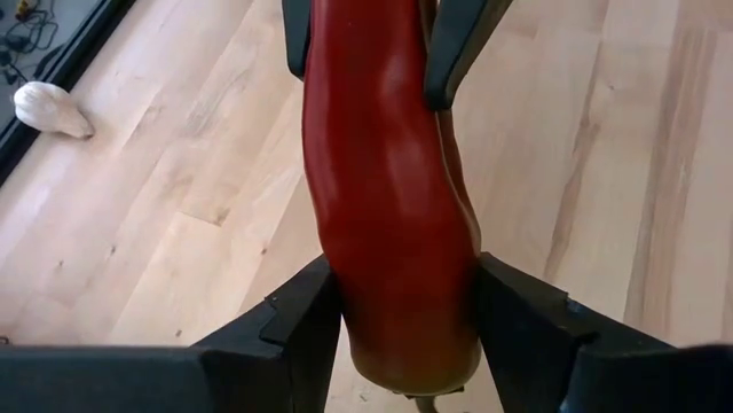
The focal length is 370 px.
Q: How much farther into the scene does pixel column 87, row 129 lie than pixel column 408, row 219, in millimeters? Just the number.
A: 279
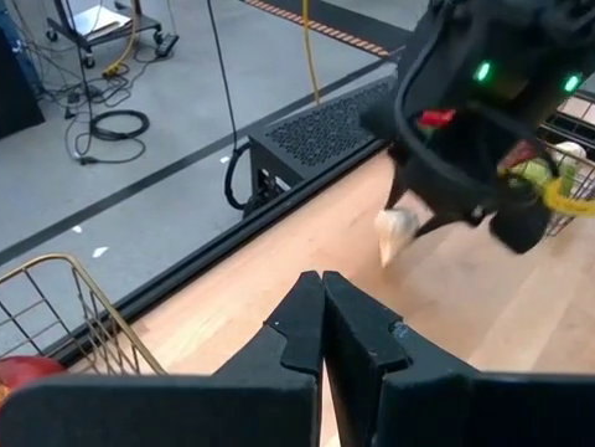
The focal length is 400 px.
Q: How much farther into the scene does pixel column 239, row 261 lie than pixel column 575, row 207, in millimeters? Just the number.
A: 116
